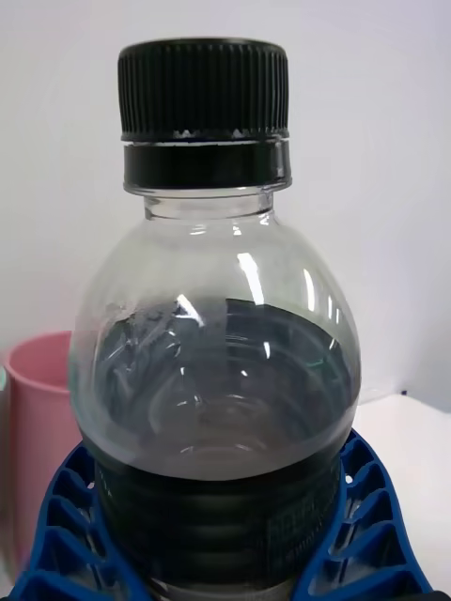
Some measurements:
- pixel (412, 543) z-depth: 0.47 meters
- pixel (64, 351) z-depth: 0.40 meters
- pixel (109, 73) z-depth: 0.38 meters
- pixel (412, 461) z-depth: 0.66 meters
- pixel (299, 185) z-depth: 0.56 meters
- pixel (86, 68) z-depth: 0.37 meters
